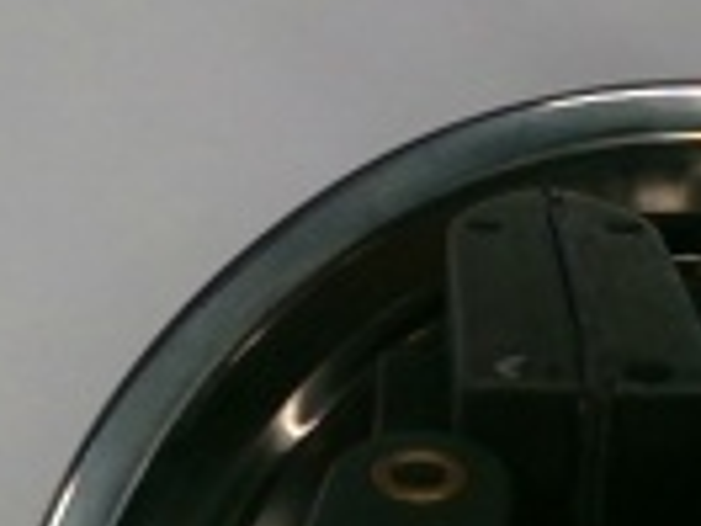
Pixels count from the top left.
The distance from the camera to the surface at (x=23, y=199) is 193 mm.
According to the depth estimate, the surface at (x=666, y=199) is 122 mm from the camera.
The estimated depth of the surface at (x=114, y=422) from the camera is 120 mm.
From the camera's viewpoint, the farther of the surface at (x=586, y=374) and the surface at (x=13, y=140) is the surface at (x=13, y=140).
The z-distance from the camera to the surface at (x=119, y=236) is 188 mm.
